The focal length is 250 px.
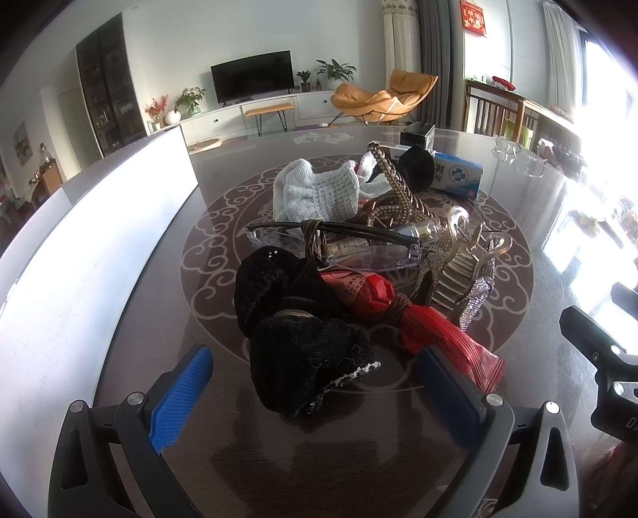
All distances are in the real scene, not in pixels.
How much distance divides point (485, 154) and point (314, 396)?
1.779 feet

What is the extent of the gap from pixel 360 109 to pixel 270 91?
1309 mm

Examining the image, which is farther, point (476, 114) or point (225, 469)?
point (476, 114)

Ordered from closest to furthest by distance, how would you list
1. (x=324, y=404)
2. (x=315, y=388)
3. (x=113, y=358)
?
(x=315, y=388)
(x=324, y=404)
(x=113, y=358)

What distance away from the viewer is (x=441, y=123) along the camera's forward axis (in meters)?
1.93

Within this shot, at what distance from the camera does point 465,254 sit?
0.13 meters

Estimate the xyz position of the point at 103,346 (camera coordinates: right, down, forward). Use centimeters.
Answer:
(-16.6, 5.4, 14.0)

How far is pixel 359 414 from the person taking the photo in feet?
0.37

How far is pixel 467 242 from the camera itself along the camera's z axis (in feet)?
0.43

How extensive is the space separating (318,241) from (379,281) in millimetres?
51

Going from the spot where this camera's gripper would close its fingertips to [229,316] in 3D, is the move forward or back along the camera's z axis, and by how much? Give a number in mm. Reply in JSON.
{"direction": "forward", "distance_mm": 31}

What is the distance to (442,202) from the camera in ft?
0.78

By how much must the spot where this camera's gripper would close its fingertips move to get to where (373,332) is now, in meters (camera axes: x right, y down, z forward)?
(0.037, -0.002, 0.014)

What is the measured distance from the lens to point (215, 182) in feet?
1.06

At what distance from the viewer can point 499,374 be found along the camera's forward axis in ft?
0.31

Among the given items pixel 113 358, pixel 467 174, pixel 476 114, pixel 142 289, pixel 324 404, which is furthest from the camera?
pixel 476 114

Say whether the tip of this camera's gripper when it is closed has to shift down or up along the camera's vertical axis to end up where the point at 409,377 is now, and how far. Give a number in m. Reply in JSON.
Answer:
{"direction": "down", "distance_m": 0.020}

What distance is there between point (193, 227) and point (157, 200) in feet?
0.19

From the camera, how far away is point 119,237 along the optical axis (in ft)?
0.56

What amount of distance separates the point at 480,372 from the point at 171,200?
333 mm

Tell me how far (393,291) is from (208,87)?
3.14 metres

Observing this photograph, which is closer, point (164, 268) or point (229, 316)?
point (229, 316)

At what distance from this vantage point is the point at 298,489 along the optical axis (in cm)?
8.7

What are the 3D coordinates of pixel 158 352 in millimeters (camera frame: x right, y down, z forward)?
(-109, 52, 146)

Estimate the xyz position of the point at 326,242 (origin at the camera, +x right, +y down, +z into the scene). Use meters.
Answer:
(0.010, -0.025, 0.168)

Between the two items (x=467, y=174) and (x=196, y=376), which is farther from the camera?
(x=467, y=174)

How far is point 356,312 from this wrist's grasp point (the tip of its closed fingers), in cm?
3.3
